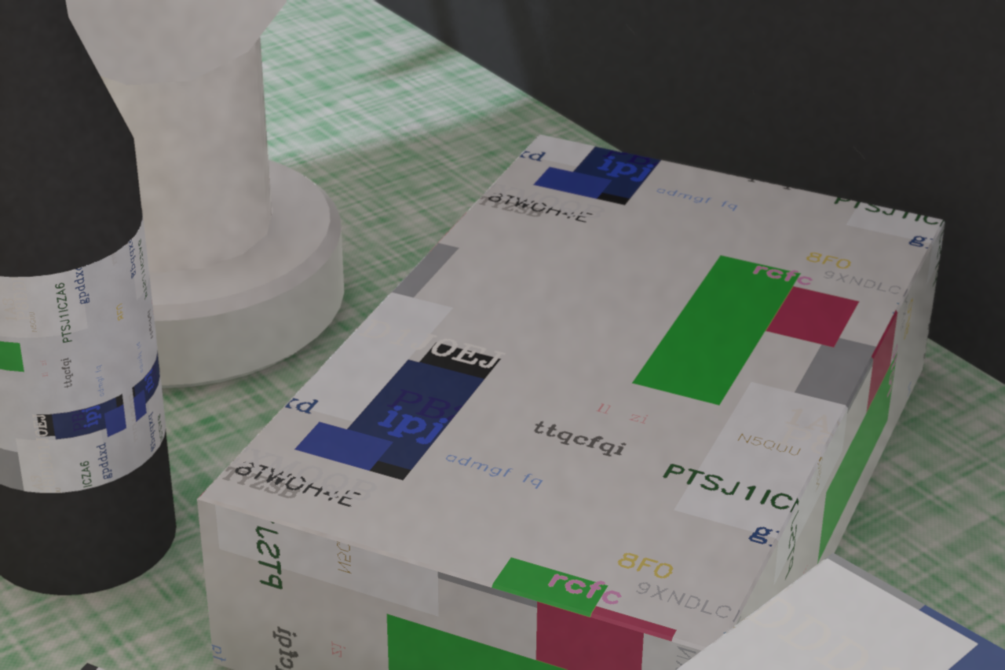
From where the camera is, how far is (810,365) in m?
0.60

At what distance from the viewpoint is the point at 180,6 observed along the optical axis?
0.63m

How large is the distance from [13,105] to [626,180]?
0.810ft

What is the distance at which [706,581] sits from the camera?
0.51m

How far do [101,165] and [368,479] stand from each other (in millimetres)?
114

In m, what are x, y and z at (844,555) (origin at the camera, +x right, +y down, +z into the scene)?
(0.108, 0.070, 0.621)

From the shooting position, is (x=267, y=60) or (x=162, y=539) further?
(x=267, y=60)

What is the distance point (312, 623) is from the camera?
0.55m

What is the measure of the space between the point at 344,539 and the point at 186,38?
0.632ft

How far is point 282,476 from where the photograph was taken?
551 millimetres

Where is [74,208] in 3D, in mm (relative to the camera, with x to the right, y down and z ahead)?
(-116, -35, 534)

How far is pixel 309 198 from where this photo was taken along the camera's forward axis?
0.74 m

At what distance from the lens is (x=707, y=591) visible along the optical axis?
0.51m

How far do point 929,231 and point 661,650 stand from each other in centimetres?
23.0

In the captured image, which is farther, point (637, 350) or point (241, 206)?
point (241, 206)

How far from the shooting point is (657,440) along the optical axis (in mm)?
566

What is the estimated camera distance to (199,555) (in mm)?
619

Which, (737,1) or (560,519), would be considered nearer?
(560,519)

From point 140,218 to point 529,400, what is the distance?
0.412 feet

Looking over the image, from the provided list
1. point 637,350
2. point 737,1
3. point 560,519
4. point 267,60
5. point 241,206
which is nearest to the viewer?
point 560,519

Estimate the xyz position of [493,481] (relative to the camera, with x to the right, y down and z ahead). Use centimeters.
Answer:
(-0.3, 4.1, 55.0)

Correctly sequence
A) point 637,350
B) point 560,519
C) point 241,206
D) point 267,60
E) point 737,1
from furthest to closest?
point 267,60 > point 737,1 > point 241,206 > point 637,350 > point 560,519

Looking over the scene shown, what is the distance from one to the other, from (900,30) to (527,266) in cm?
16.1
